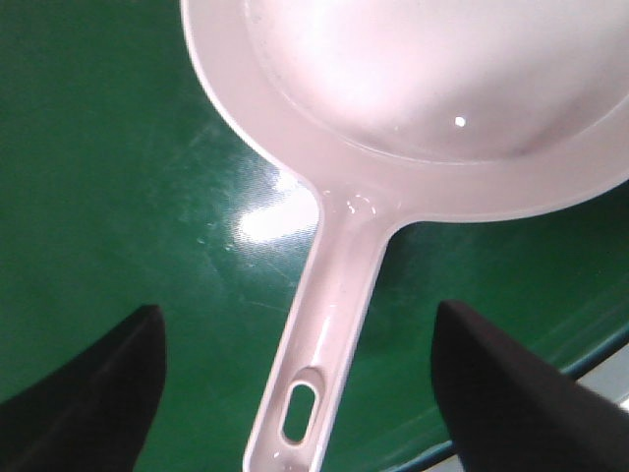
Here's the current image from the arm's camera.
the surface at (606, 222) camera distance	22.8 centimeters
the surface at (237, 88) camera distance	21.6 centimeters
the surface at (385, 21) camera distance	23.4 centimeters
